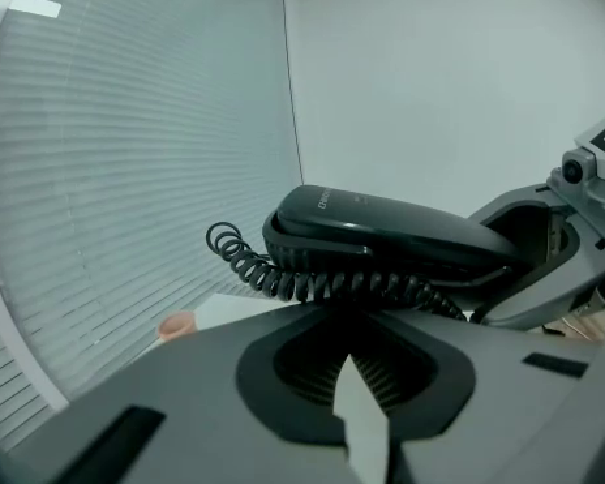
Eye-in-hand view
I'm trying to tell which is farther from the camera, point (181, 137) or point (436, 251).
point (181, 137)
In this picture, how far from the camera is point (172, 235) (m)? Leave out the unit.
0.436
Say the depth of point (467, 47). [m] Leave out the unit.
0.498
How far off is point (473, 296) from whoever took this picture (m)? Leave out the unit.
0.097
How long would a straight line from point (467, 47) to point (421, 200) be (m)? Leave out the unit.
0.961
Now determine: point (337, 227) or point (421, 200), which is farther from the camera?
point (421, 200)
